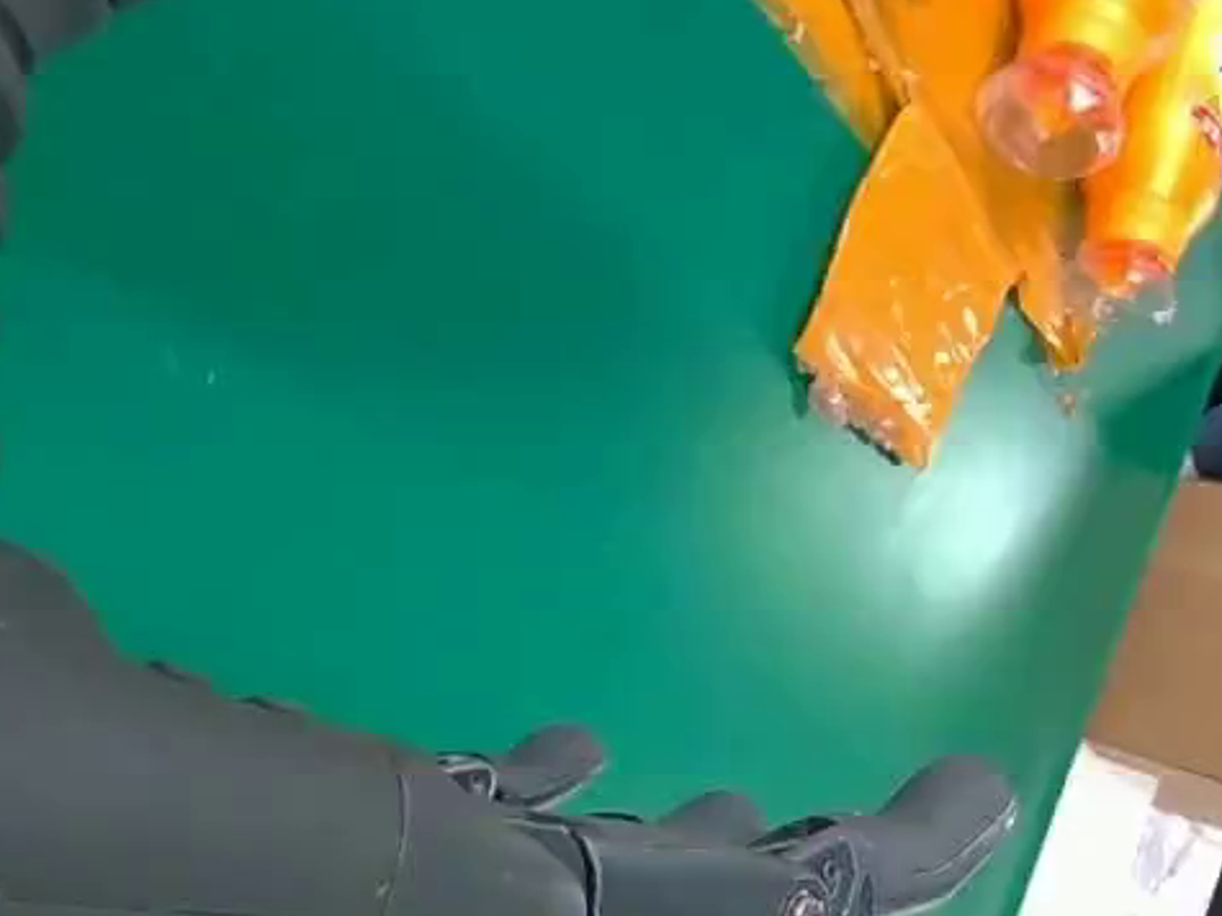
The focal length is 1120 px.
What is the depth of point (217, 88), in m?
0.255
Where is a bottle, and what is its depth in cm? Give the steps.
Position in the image: (1030, 104)
Edge pixels: (1020, 3), (1158, 53)
Size in the image = √((1158 − 1020)² + (53 − 3)²) = 147 px
Real size ≈ 6.2 cm
Depth = focal length × real size / size in the image = 1120 × 6.2 / 147 = 47.2 cm
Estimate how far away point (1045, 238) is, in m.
0.556
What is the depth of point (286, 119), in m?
0.269
